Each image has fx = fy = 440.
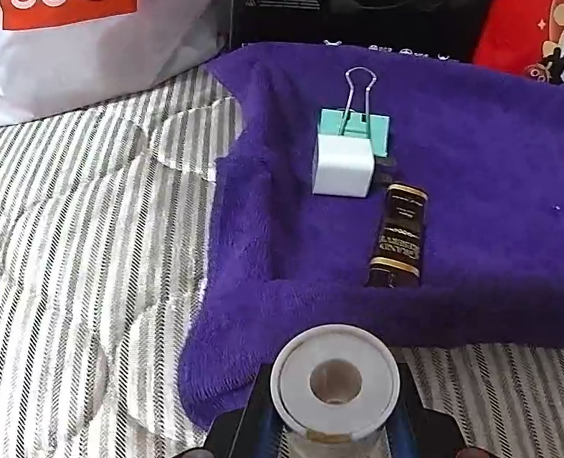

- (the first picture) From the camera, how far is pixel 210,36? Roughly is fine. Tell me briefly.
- Measured from the camera, pixel 210,36 is 13 inches away.
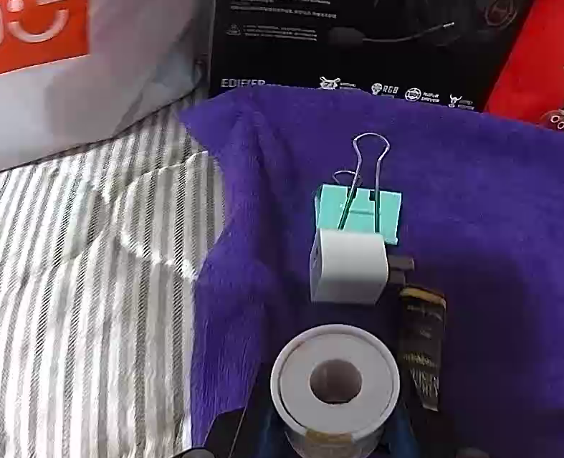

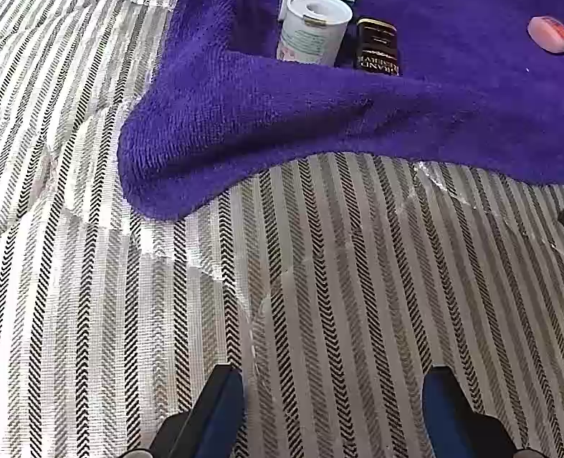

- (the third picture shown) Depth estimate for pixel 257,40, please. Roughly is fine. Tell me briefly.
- The image puts pixel 257,40 at a depth of 7 inches.
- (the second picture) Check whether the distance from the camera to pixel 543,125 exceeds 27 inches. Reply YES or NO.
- NO.
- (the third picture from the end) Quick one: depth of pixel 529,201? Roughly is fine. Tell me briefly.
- The distance from the camera to pixel 529,201 is 10 inches.
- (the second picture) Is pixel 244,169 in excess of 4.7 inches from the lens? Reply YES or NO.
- YES.
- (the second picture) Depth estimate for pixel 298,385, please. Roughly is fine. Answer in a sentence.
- The estimated depth of pixel 298,385 from the camera is 4 inches.
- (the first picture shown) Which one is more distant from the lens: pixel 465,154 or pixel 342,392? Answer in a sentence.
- Comparing how far pixel 465,154 and pixel 342,392 are from the camera, the farther is pixel 465,154.
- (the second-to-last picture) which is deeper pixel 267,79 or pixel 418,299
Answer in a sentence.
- Out of pixel 267,79 and pixel 418,299, the one further from the camera is pixel 267,79.
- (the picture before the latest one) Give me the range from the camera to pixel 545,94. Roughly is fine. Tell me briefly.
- The camera sees pixel 545,94 at a depth of 11 inches.
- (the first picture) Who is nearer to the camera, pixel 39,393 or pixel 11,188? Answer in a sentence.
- Between pixel 39,393 and pixel 11,188, the one closer to the camera is pixel 39,393.
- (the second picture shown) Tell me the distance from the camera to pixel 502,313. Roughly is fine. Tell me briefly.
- Pixel 502,313 is at a depth of 8 inches.
